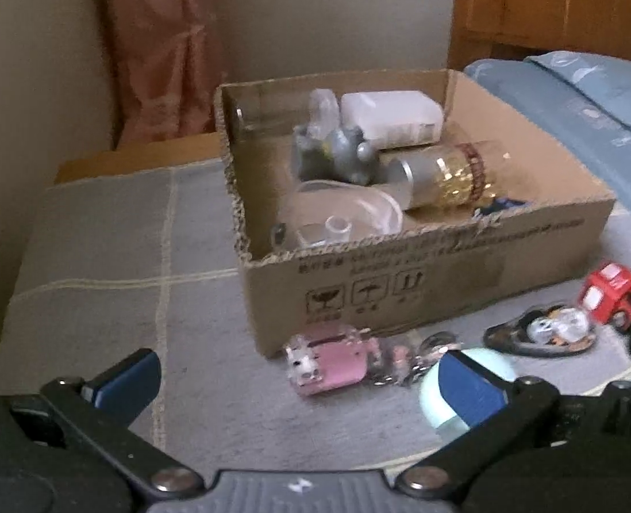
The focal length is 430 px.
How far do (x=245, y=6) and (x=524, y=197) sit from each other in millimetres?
999

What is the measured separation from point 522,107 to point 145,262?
0.895 m

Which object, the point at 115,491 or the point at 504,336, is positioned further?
the point at 504,336

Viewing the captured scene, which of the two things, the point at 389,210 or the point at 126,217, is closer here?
the point at 389,210

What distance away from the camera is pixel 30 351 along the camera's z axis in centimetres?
23.0

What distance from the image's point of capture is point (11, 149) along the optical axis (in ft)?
1.220

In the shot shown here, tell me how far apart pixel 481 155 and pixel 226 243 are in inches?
7.84

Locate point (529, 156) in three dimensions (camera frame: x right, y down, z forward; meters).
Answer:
(0.181, -0.084, 0.323)

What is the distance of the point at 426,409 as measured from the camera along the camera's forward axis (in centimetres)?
20.5

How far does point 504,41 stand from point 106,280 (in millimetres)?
1194

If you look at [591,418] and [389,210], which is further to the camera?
[389,210]

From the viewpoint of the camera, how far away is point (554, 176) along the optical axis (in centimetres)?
29.6

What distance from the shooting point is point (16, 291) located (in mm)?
268

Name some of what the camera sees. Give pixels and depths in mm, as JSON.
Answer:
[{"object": "pink toy", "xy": [334, 366], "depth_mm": 218}]

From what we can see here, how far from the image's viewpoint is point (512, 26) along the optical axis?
3.268 ft

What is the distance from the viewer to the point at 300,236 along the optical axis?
28.5 centimetres

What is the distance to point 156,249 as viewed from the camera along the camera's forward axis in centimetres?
30.5

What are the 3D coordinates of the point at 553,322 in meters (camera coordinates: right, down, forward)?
(0.155, 0.043, 0.246)
